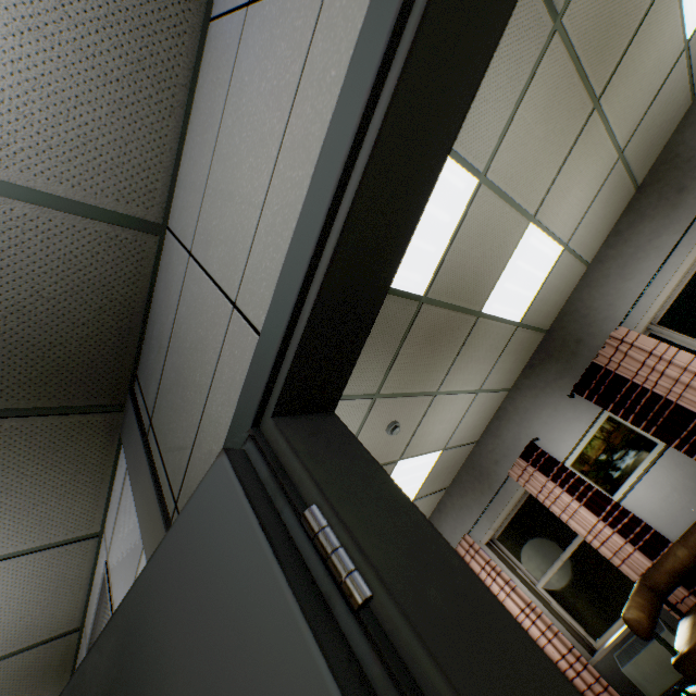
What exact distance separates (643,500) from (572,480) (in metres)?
0.71

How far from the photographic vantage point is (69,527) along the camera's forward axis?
209 cm

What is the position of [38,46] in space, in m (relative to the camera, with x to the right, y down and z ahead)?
(-1.01, -0.98, 1.13)

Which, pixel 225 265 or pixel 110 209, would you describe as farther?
pixel 110 209

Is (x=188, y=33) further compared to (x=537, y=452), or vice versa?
(x=537, y=452)

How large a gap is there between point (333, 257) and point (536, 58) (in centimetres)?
275

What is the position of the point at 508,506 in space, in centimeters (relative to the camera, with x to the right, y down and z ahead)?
(240, 236, 520)

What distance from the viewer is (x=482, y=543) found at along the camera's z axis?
5.45 m

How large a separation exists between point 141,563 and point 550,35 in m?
3.92

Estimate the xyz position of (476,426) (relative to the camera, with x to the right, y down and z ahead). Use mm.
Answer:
(1956, 1197, 5281)

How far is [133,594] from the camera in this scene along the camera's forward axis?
0.82 metres

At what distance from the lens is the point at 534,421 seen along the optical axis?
16.5 ft

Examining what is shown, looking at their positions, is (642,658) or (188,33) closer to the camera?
(188,33)

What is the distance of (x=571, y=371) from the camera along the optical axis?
4.73 meters

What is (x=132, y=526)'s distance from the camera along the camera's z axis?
1750mm

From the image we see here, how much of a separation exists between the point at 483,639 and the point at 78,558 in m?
2.75

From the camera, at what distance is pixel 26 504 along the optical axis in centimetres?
187

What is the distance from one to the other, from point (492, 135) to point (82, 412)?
3104 millimetres

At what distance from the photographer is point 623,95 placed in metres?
3.15

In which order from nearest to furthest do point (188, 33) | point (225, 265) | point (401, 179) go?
point (401, 179) < point (225, 265) < point (188, 33)

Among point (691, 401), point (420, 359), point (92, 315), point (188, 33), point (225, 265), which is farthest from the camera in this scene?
point (691, 401)

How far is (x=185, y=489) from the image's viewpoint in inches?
48.4

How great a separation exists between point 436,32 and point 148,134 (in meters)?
1.29
